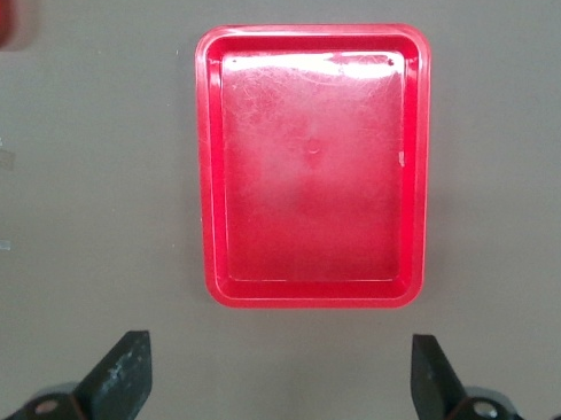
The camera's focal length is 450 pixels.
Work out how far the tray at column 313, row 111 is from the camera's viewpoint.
535 mm.

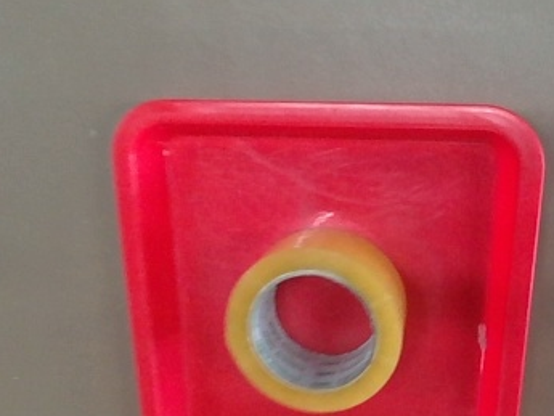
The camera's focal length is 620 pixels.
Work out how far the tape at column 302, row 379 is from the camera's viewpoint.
412 mm.

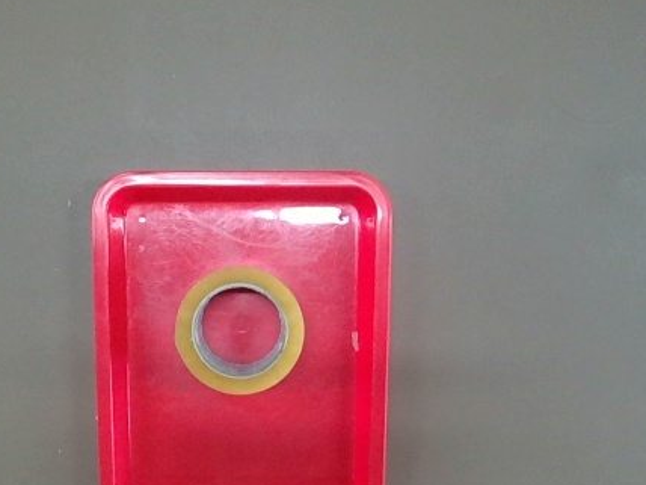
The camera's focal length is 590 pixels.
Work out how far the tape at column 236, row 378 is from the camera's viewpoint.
510 mm.

